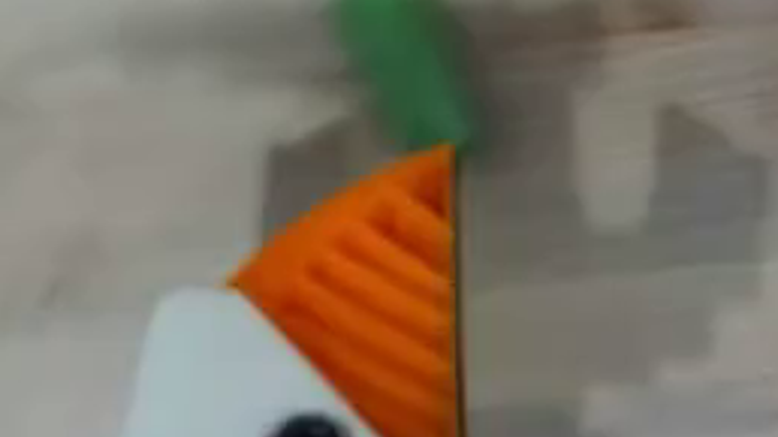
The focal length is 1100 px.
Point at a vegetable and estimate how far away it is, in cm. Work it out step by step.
Location: (399, 37)
Edges: (351, 67), (453, 15)
Span in the image = sqrt((453 - 351)^2 + (67 - 15)^2) = 114 px
Actual span: about 4.4 cm
Depth = focal length * actual span / span in the image = 1100 * 4.4 / 114 = 42.5 cm
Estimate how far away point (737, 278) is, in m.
0.427
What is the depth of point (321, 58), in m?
0.417
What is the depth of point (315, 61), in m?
0.417
